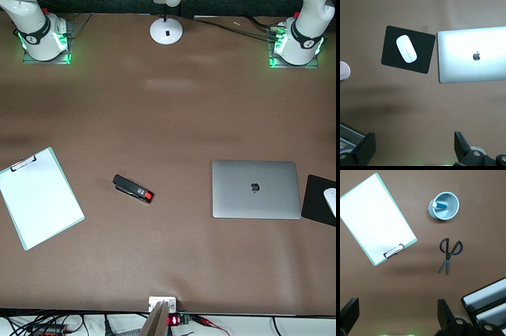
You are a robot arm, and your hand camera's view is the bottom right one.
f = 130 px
How far forward until the jaws are level with the blue marker at pixel (441, 206) (cm)? Digits only.
=> 32.5
To grab the blue marker at pixel (441, 206), do I steer left or right?
=> right
How far do you have to raise or lower the gripper, in its own frame, to point straight at the blue marker at pixel (441, 206) (cm)?
=> up: 18.9
